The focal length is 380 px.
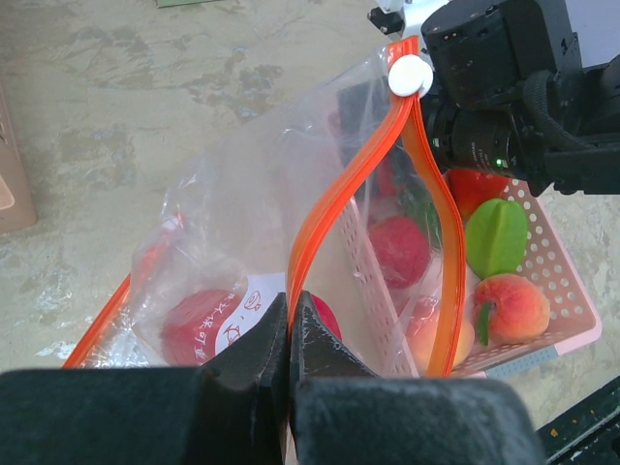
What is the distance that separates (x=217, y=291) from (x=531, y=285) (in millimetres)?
312

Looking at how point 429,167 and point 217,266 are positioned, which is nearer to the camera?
point 429,167

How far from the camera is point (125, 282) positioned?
363 mm

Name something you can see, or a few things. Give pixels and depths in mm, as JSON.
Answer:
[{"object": "zipper strip", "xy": [330, 208], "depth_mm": 127}]

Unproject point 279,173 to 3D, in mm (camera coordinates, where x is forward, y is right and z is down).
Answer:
(435, -41, -71)

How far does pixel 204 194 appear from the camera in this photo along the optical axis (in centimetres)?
41.3

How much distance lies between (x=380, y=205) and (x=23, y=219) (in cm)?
34.0

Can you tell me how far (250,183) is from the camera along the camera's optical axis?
1.392ft

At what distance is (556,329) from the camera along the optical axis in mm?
383

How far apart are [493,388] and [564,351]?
0.384 metres

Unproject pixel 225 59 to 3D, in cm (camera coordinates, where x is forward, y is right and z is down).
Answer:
(48.5, -11.6, -22.8)

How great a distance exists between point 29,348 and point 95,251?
10.0 cm

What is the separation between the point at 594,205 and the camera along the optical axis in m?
0.526

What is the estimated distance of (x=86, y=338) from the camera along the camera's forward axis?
1.112ft

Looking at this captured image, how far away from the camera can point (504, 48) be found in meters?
0.202

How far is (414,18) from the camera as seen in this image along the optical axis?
11.00 inches

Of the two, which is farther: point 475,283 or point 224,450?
point 475,283
